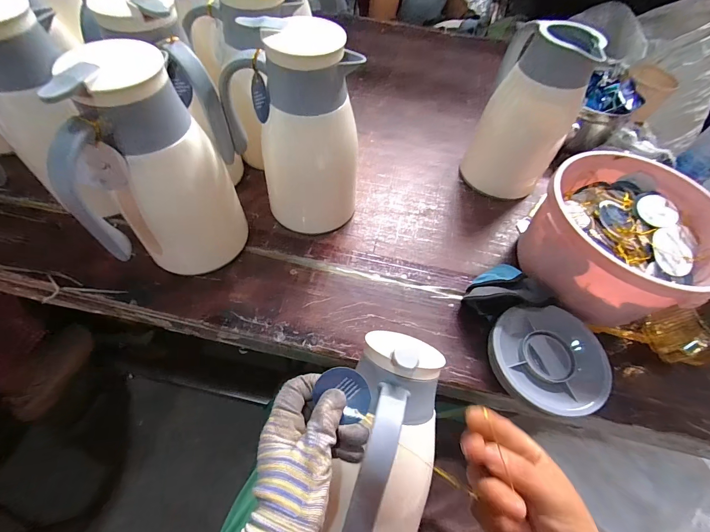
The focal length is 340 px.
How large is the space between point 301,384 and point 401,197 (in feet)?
1.26

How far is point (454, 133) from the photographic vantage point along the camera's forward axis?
696 millimetres

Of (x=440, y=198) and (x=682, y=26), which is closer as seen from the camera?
(x=440, y=198)

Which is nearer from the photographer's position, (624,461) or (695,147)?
(624,461)

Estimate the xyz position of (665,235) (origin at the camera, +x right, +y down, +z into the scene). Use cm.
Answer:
(40.2, -4.0, 43.4)

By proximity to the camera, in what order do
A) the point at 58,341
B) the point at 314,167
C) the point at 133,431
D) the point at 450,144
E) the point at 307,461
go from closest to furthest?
the point at 307,461 < the point at 314,167 < the point at 450,144 < the point at 58,341 < the point at 133,431

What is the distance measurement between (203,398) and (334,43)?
0.98m

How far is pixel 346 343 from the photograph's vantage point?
43.5 cm

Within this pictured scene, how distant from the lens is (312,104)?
39.0 cm

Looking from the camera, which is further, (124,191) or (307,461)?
(124,191)

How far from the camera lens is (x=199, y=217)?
416 millimetres

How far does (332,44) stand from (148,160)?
22.6cm

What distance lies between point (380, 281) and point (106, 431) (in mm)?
940

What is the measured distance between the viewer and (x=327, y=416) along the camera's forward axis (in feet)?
0.90

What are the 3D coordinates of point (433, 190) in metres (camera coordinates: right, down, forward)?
(0.139, -0.134, 0.595)

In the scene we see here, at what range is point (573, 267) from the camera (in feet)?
1.30

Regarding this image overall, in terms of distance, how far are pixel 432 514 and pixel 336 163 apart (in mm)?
448

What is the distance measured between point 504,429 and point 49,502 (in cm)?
110.7

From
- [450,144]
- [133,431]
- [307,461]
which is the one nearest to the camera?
[307,461]

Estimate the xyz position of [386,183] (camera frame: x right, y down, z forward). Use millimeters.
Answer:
(57, -148, 600)

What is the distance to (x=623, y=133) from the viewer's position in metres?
0.63

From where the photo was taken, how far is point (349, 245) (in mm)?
518

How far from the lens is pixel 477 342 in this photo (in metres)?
0.44
